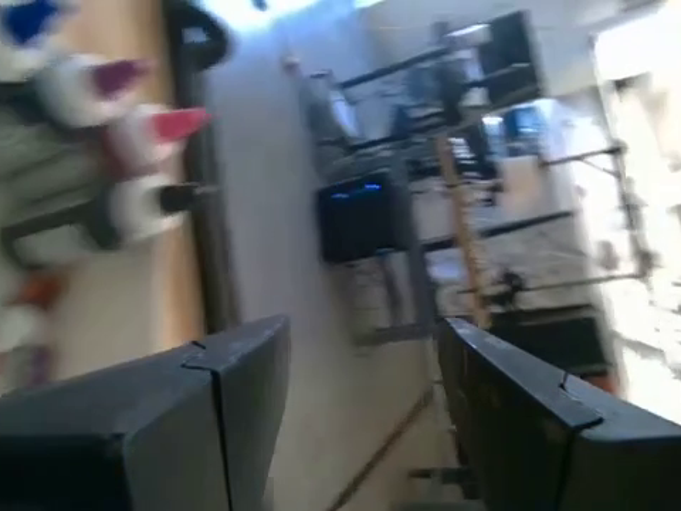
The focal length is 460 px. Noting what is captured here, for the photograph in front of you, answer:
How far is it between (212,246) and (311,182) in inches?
100.94

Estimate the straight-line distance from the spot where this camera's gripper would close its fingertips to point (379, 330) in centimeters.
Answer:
310.7

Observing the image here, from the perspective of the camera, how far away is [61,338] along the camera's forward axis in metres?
0.240

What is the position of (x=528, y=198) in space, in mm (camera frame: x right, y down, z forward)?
(1304, -399, 3211)

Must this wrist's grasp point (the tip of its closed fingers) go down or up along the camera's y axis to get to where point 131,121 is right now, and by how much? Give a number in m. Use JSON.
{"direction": "up", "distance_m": 0.082}

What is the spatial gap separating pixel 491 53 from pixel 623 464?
3.309 meters

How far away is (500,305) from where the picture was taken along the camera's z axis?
3579mm

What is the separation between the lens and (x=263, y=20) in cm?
272.2

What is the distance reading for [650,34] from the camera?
3.654 meters

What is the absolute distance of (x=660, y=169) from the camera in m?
3.696

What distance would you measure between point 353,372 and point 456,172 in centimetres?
148.1

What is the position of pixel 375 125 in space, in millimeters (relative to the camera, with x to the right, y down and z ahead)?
(257, -970, 3434)

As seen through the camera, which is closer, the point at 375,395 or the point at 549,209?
the point at 375,395

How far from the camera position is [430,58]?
318.5 cm

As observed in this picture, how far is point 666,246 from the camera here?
3719 mm

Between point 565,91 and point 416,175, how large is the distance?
164.2 centimetres

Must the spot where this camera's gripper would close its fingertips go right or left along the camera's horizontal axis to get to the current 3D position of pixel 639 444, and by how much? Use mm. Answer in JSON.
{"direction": "right", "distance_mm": 24}

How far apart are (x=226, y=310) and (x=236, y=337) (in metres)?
0.305

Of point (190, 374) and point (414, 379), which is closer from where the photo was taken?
point (190, 374)

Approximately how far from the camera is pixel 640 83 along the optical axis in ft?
12.185

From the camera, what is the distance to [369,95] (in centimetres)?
348.4

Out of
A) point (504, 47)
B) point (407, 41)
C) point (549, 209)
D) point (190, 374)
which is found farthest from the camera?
point (407, 41)

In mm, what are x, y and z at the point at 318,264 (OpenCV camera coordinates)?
(-134, 56, 2761)

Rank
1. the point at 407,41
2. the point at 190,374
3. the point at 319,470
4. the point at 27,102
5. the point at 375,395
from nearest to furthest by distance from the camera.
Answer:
the point at 190,374 < the point at 27,102 < the point at 319,470 < the point at 375,395 < the point at 407,41

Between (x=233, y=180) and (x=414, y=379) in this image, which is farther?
(x=414, y=379)

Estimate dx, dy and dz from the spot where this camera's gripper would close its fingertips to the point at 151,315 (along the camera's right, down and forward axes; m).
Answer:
(-0.101, 0.011, 0.114)

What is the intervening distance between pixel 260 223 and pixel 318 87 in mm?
1473
